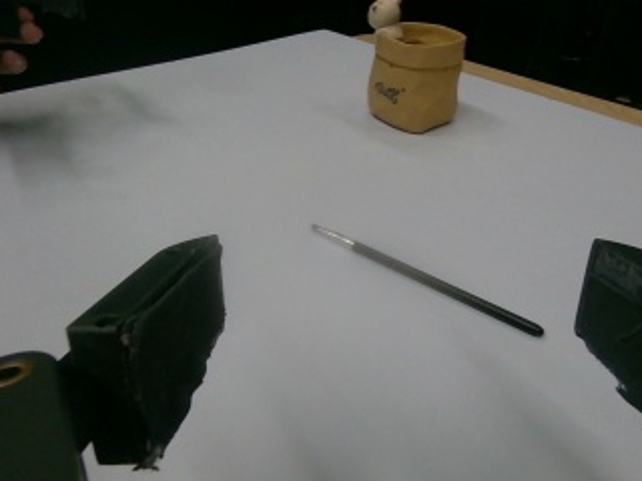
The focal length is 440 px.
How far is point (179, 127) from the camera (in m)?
0.41
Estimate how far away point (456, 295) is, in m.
0.23
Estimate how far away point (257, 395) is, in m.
0.19
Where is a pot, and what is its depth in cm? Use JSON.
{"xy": [414, 77], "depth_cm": 36.2}
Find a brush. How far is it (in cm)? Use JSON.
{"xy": [428, 281], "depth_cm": 24.1}
